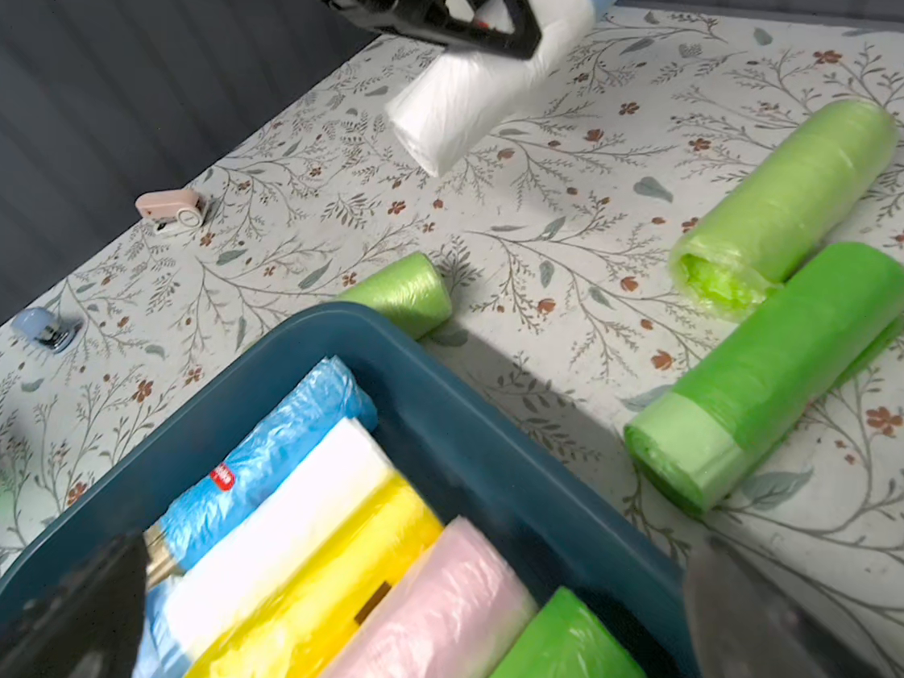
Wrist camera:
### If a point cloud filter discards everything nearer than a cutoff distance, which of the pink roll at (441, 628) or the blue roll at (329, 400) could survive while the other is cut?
the blue roll

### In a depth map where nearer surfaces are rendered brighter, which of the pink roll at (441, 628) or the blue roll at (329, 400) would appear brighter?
the pink roll

